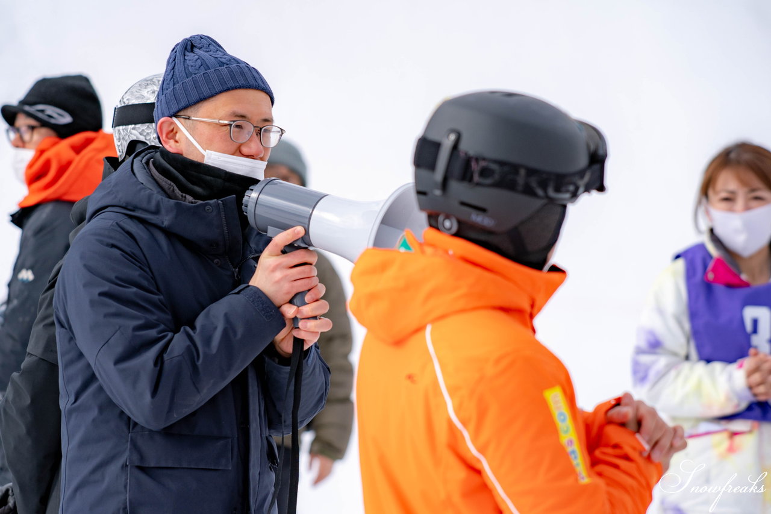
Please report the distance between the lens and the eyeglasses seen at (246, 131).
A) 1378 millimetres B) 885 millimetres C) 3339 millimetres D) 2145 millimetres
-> D
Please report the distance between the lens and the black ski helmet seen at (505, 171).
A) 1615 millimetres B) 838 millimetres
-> A
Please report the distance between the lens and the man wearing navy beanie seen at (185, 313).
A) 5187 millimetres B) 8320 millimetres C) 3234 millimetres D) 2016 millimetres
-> D
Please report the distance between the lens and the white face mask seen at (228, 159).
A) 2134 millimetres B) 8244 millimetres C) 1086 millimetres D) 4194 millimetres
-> A
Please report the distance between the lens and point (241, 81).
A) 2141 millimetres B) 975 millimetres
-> A
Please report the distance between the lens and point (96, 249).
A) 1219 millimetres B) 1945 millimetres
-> B
